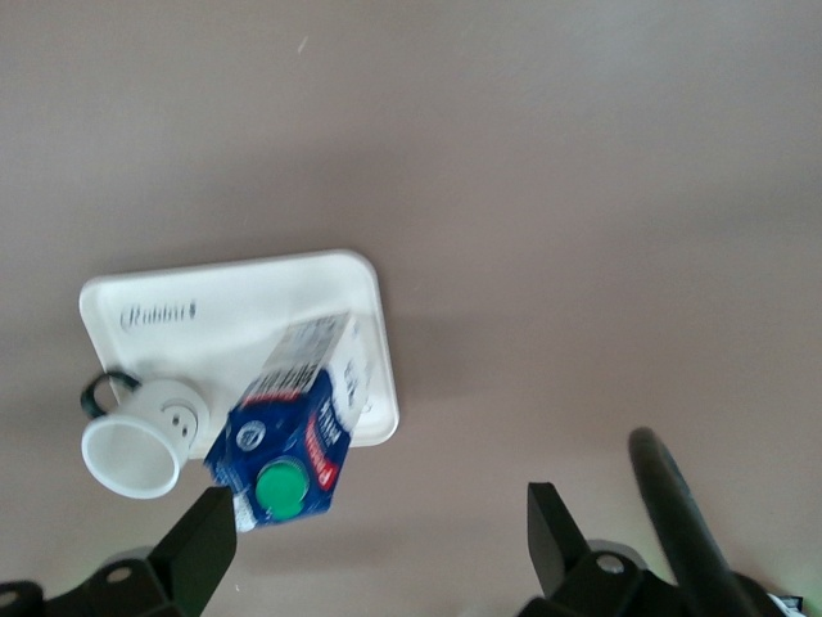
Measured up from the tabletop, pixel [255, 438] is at 0.189 m.
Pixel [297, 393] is 0.147 m above the tabletop.
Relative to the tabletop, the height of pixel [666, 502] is 0.368 m.
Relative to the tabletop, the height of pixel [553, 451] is 0.000 m.
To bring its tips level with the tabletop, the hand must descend 0.334 m.
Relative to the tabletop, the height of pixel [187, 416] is 0.047 m.
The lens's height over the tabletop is 0.459 m.
